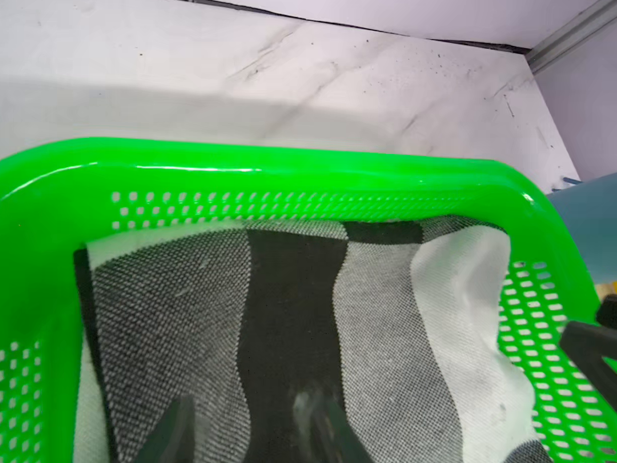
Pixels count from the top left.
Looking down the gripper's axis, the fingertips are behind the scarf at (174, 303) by 82 millimetres.
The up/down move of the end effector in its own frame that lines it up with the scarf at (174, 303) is 29 millimetres down.
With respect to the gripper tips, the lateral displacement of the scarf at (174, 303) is 46 millimetres left.
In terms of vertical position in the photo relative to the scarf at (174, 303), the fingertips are further down.
